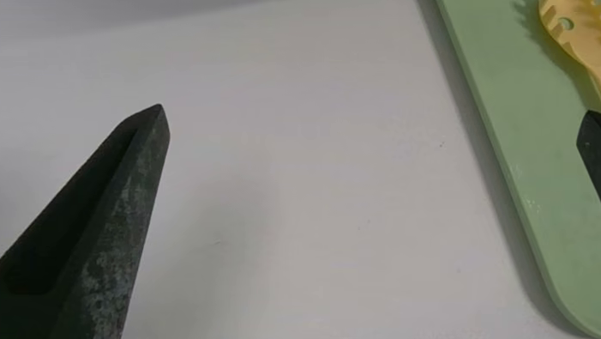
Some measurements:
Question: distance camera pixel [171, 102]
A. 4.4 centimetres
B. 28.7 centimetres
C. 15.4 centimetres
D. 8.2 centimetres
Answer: B

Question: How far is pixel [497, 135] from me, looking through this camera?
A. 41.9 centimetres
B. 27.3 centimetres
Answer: B

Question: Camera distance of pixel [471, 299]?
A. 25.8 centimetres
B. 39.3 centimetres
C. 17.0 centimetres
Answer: A

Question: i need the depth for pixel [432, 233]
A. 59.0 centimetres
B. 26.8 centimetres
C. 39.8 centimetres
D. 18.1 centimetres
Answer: B

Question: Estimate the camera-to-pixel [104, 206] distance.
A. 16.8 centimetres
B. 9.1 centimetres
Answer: B

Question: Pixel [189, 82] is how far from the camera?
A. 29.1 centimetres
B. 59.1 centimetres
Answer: A

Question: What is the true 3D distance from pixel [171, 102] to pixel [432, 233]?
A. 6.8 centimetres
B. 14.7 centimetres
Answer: B

